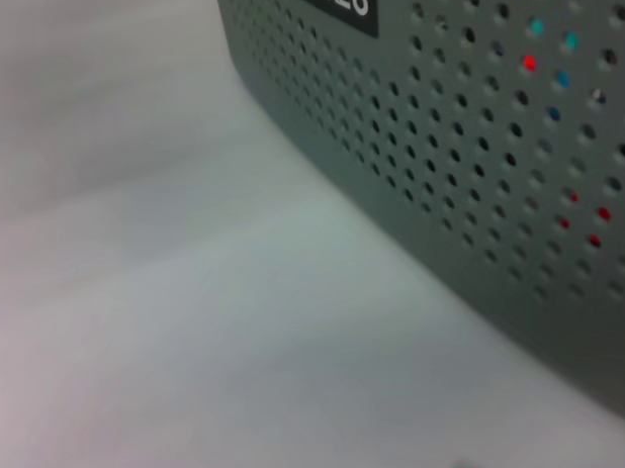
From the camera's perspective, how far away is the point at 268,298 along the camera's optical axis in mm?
249

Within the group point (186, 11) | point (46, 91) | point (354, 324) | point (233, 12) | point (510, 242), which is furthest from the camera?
point (186, 11)

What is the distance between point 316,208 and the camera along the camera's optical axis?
284mm

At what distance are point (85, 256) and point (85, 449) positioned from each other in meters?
0.094

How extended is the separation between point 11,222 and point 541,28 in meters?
0.252

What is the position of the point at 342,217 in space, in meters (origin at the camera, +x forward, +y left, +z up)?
(0.278, -0.014, 0.007)

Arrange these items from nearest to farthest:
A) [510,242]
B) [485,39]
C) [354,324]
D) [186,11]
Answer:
[485,39]
[510,242]
[354,324]
[186,11]

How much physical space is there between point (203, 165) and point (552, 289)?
0.189m

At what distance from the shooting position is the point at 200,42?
40.6 cm

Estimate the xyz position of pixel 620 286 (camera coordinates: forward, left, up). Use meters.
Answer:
(0.164, -0.082, -0.014)

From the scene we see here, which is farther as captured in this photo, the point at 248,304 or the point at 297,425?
the point at 248,304

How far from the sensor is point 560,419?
202 millimetres

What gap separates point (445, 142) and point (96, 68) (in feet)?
0.920

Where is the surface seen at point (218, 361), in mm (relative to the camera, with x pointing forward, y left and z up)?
(230, 35, -48)

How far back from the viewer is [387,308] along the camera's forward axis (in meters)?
0.240

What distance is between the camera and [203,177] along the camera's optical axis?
307 mm

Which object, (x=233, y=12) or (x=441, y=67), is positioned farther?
(x=233, y=12)

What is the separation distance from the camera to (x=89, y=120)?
13.88 inches

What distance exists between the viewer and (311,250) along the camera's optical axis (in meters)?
0.265

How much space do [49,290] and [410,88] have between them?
0.567ft

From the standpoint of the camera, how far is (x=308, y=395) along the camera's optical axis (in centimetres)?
21.6

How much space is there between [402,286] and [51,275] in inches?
5.95
